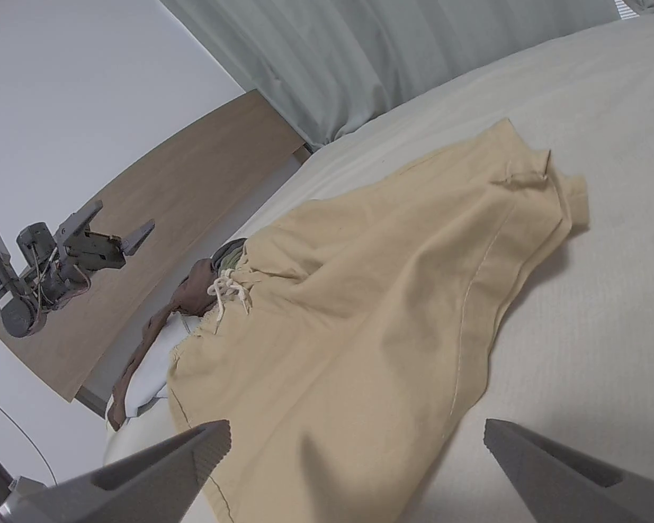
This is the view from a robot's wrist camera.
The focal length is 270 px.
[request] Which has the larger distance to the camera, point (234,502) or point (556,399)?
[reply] point (234,502)
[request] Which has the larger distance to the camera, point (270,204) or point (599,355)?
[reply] point (270,204)
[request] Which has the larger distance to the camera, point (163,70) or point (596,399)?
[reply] point (163,70)
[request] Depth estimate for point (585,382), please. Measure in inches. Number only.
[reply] 2.7
